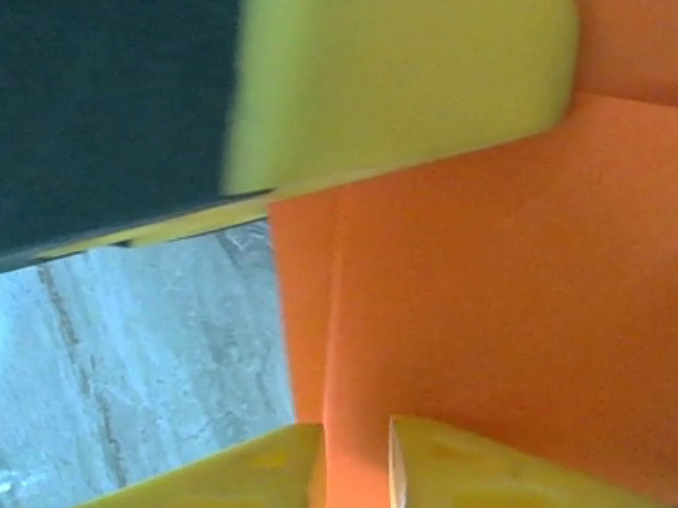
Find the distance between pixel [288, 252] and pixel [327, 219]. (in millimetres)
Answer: 11mm.
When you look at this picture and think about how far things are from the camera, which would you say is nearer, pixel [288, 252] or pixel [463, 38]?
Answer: Pixel [463, 38].
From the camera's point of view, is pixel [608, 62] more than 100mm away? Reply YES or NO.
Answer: NO.
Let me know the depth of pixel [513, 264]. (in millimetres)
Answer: 94mm.
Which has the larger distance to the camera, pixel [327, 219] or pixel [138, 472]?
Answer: Pixel [138, 472].
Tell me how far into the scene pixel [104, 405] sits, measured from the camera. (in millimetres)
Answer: 202mm.
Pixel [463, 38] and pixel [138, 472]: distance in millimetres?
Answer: 165mm.
